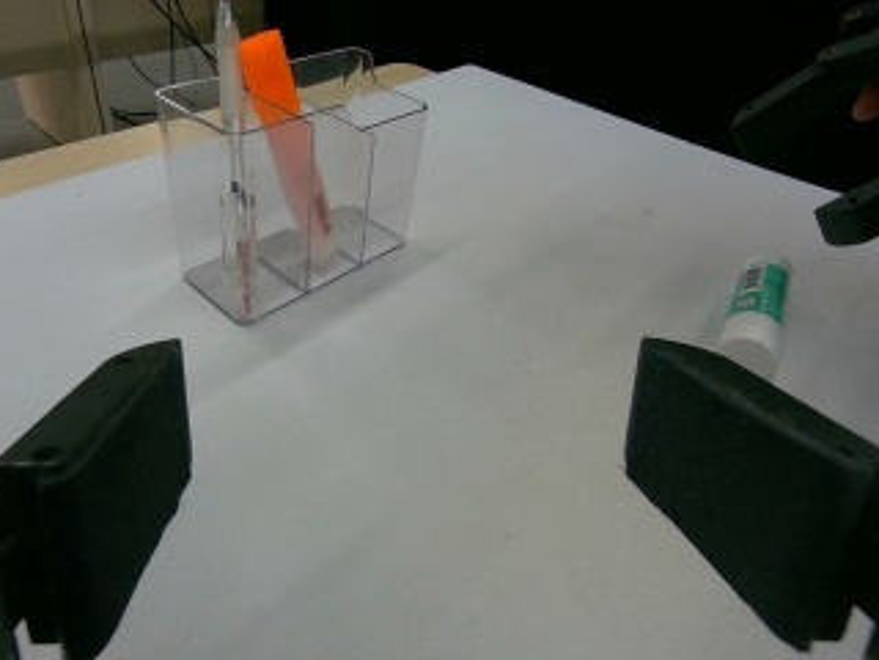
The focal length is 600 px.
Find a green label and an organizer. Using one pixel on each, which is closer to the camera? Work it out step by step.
Green label: at (762, 292), depth: about 31.6 cm
Organizer: at (311, 166), depth: about 27.2 cm
Depths: 27.2 < 31.6
Answer: organizer
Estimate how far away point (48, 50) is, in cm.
151.8
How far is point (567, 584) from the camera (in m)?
0.21
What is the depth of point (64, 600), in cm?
6.5
